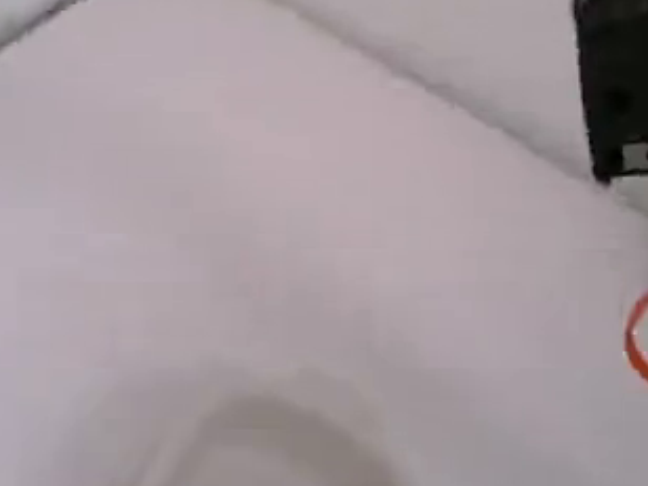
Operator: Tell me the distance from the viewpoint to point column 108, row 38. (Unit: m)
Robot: That's 0.718 m.
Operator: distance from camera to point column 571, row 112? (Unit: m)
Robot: About 0.950 m.
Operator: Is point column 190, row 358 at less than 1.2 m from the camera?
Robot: yep
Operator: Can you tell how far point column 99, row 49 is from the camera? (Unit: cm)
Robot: That's 70.2 cm.
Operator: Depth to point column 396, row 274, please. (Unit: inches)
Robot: The depth is 26.5 in.
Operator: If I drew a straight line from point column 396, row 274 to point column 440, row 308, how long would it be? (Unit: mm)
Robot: 45 mm
